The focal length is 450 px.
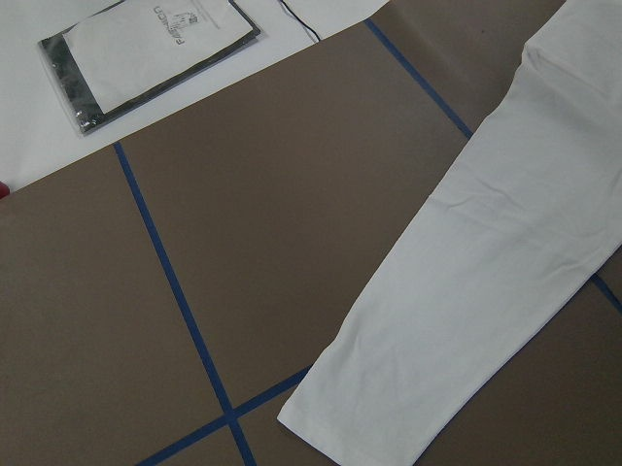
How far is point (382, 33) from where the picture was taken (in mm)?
648

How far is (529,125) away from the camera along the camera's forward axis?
1.826 ft

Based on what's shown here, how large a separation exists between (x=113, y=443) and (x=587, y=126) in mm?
644

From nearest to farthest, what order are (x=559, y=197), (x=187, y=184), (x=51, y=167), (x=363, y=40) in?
(x=559, y=197)
(x=187, y=184)
(x=363, y=40)
(x=51, y=167)

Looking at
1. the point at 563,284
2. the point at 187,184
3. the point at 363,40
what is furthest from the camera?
the point at 363,40

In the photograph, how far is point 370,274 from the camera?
50.3cm

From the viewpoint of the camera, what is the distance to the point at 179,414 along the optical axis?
18.30 inches

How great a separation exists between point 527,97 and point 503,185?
13.6cm

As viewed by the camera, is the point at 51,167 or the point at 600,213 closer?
the point at 600,213

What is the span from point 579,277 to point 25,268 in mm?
640

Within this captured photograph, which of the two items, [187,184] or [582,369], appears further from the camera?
[187,184]

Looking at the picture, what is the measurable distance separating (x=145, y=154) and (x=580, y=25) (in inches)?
24.23

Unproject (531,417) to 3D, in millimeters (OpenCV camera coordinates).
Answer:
(208, 173, 427)

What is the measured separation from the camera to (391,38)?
25.28 inches

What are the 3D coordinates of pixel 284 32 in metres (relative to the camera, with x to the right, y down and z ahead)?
(-0.049, -0.367, 0.815)

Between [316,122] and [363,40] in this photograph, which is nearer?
[316,122]

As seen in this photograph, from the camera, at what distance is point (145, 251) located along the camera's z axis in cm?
54.6

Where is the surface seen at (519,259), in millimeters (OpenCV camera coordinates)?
(226, 26, 491)

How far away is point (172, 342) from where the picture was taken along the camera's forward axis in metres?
0.50

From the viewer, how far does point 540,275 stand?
1.578ft

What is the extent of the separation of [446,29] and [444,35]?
0.01m

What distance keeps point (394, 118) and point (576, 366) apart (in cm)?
34.9

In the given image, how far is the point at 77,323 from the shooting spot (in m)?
0.52
